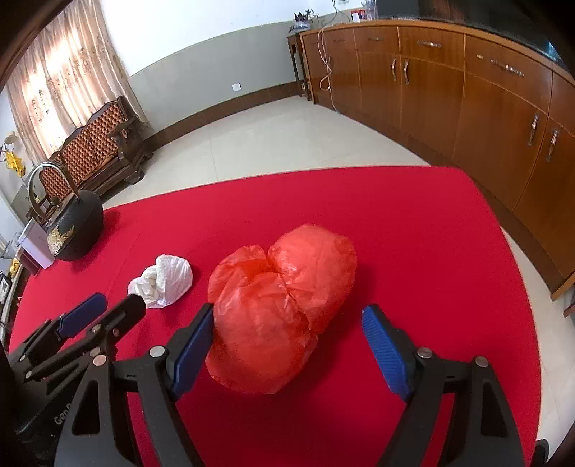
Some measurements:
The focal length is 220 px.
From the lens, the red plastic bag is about 93 mm away.
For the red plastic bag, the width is 62 mm.
